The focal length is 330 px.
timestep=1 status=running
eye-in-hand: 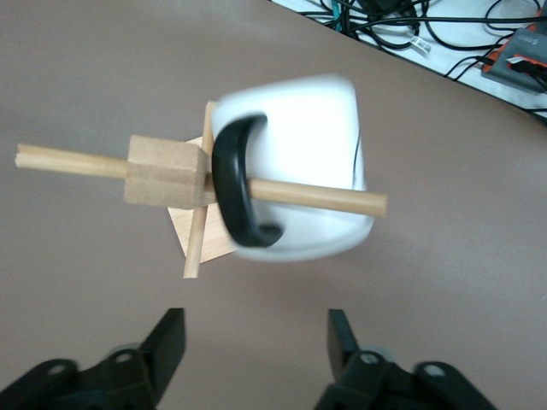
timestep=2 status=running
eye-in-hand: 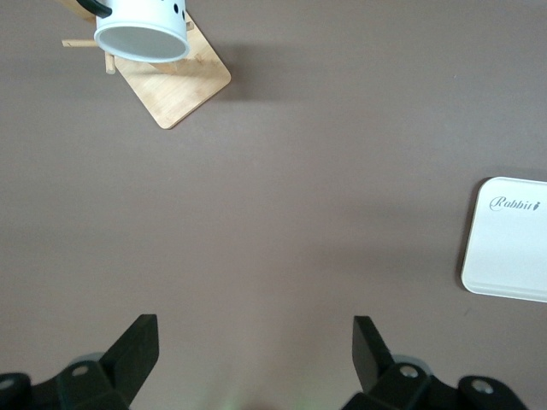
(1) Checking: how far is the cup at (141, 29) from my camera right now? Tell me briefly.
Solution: 0.327 m from the camera.
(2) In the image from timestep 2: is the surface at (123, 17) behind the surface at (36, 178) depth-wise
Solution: no
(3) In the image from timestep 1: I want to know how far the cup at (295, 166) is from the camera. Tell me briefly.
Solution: About 0.168 m from the camera.
